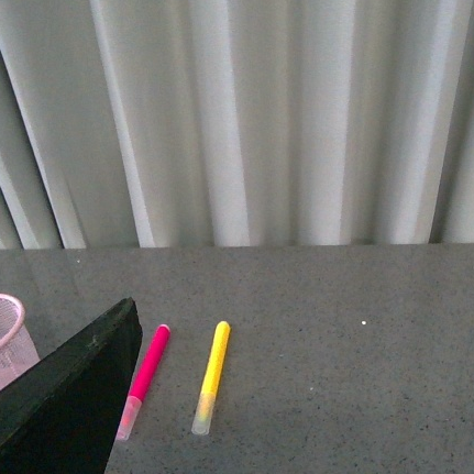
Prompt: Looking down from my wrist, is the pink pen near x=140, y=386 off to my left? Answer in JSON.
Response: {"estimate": true}

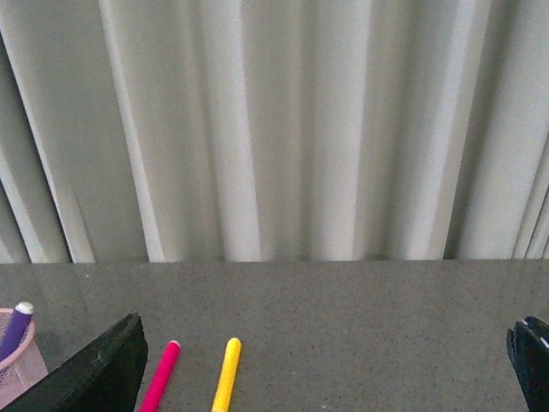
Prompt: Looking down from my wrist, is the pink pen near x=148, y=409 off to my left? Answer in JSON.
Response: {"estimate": true}

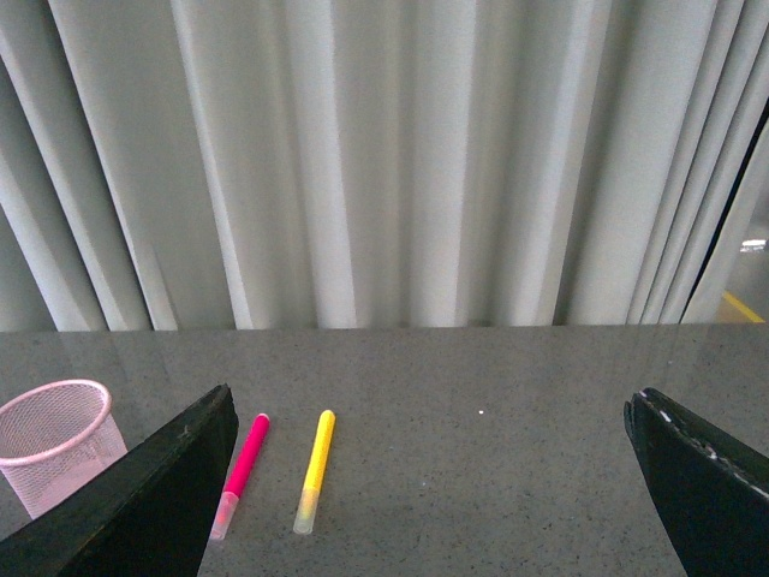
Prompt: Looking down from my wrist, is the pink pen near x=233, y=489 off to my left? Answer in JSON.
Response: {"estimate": true}

